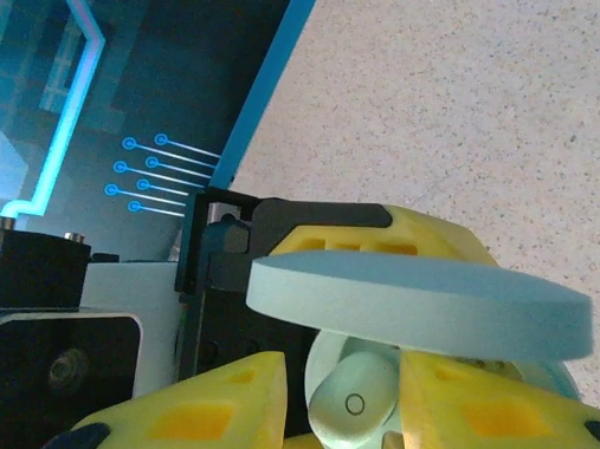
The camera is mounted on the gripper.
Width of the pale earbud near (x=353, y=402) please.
approximately 1.5 centimeters
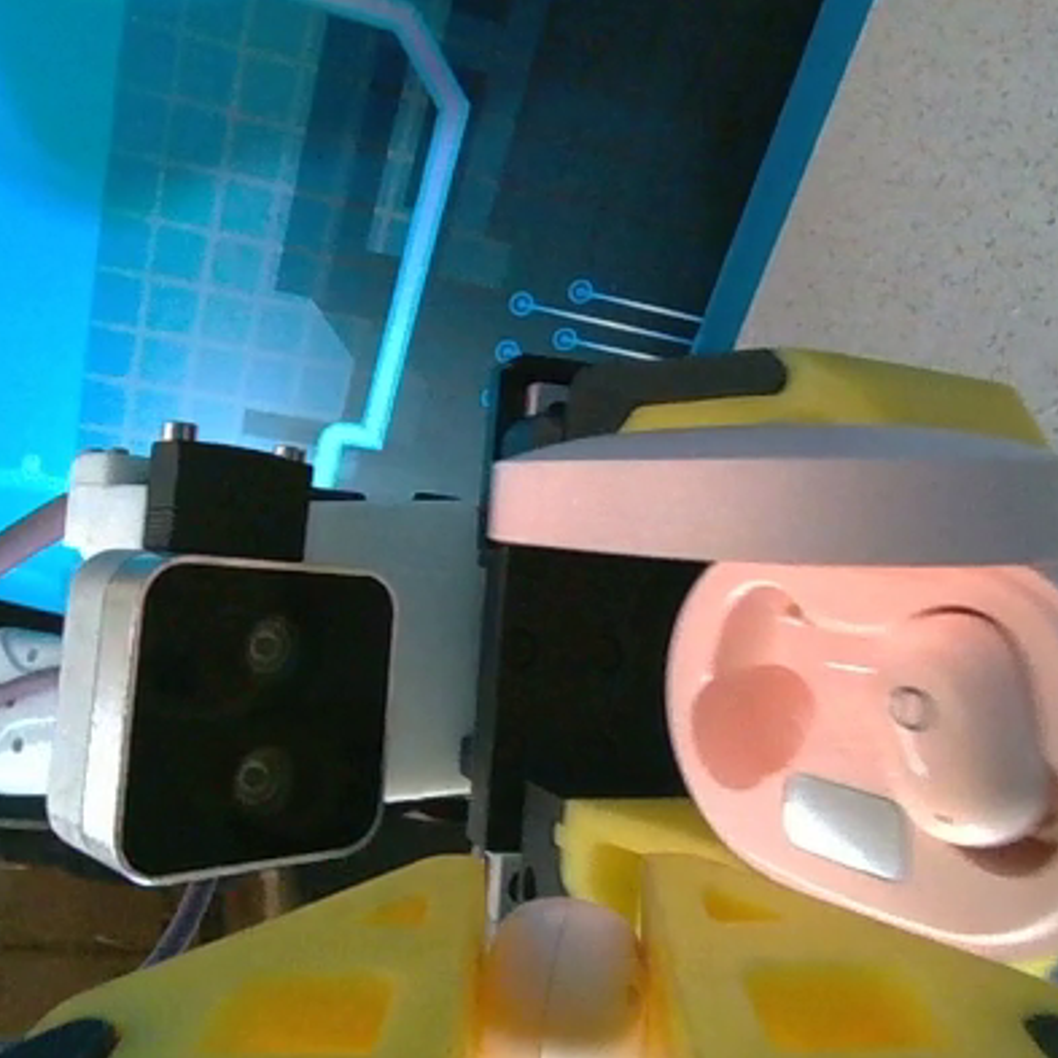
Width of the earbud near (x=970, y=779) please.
approximately 1.3 centimeters
